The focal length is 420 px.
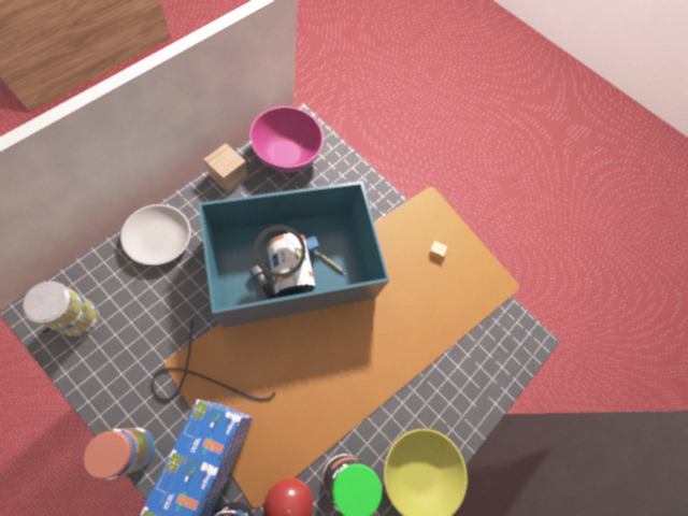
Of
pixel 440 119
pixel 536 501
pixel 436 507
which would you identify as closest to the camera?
pixel 436 507

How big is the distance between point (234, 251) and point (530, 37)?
241.0 cm

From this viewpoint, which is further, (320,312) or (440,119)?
(440,119)

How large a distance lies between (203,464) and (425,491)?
410mm

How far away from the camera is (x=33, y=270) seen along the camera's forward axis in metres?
0.799

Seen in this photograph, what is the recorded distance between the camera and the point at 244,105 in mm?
907

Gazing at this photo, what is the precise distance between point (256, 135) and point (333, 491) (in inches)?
26.98

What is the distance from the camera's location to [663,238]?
204.6cm

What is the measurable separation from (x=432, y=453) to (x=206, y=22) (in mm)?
2260

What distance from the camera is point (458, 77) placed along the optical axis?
2.239 metres

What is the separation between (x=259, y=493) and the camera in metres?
0.694

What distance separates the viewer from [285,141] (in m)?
0.940

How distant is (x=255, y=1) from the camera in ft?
2.421

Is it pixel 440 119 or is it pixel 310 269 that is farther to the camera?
pixel 440 119

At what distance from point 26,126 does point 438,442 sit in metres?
0.814

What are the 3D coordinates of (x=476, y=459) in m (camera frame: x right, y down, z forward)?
(0.398, 0.604, 1.258)

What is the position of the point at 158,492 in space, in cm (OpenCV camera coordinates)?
(-21.6, 27.4, 49.0)

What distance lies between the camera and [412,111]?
2.117 metres

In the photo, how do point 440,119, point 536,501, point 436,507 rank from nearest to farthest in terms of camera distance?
point 436,507, point 536,501, point 440,119

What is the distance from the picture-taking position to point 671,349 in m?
1.838

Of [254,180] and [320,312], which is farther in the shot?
[254,180]

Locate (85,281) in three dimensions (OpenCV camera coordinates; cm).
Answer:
(-48.0, 4.3, 78.0)

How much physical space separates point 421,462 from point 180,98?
779mm
